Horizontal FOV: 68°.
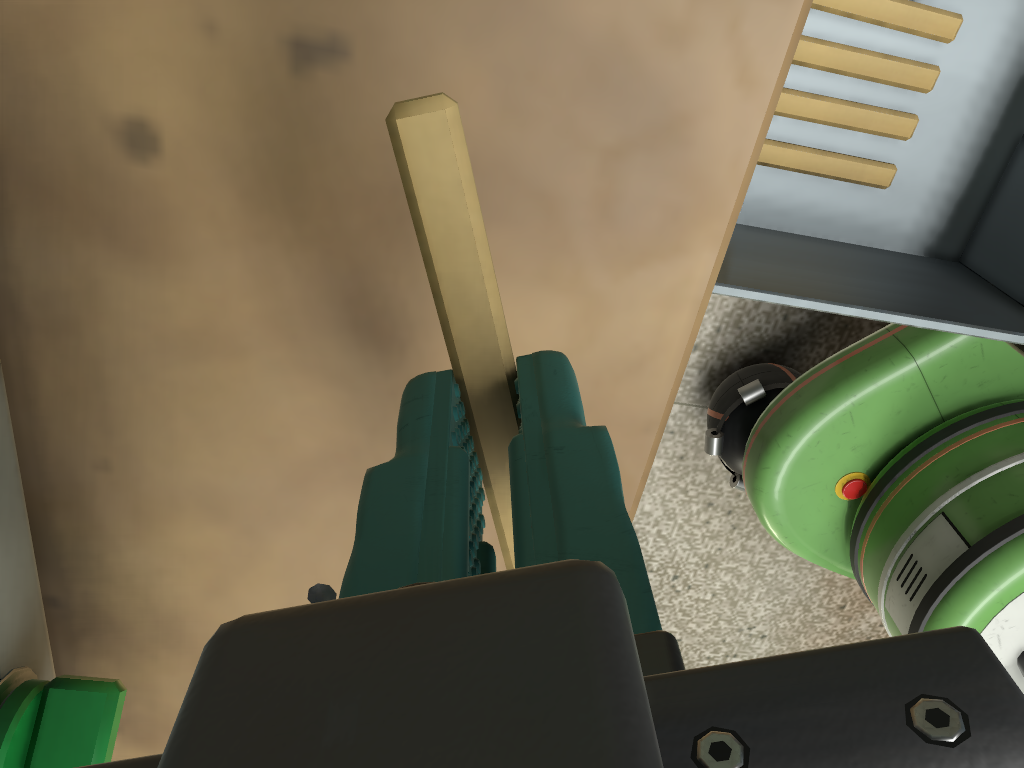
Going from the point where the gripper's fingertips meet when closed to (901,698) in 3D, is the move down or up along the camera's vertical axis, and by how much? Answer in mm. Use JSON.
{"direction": "down", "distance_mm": 19}

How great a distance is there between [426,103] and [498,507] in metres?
0.083

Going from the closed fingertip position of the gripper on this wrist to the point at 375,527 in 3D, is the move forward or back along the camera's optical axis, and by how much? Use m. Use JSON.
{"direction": "back", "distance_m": 0.046}

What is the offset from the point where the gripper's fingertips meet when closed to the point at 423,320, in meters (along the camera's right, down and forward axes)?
(-0.025, -0.027, 0.077)

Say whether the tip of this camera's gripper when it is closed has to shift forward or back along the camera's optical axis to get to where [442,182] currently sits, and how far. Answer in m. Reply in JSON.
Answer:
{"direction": "back", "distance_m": 0.031}

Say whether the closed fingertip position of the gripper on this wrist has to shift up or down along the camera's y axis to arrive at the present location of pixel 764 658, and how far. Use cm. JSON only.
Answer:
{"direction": "down", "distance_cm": 1.8}

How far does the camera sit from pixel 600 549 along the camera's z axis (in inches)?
3.90

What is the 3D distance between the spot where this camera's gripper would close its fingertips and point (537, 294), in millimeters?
82

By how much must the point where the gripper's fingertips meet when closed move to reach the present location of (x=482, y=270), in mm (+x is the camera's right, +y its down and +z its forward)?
(-2, -27, -23)

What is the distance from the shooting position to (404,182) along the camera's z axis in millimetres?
128

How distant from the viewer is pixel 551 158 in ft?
0.693

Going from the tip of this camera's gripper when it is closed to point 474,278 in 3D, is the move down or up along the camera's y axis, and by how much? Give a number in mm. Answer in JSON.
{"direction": "up", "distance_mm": 26}

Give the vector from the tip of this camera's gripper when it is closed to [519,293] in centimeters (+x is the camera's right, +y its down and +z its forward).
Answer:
(0.5, -3.5, 7.4)

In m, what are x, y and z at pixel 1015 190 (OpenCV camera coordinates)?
(0.240, -0.092, 0.361)

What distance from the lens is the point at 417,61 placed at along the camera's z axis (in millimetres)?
197

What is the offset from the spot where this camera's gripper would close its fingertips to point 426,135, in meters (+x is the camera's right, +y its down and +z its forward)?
(-0.011, -0.048, -0.035)

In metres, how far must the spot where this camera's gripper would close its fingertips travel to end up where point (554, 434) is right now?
0.037

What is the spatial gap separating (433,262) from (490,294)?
12 millimetres

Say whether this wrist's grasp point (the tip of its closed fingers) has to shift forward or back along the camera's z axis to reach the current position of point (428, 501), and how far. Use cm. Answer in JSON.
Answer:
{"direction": "back", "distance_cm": 4.2}
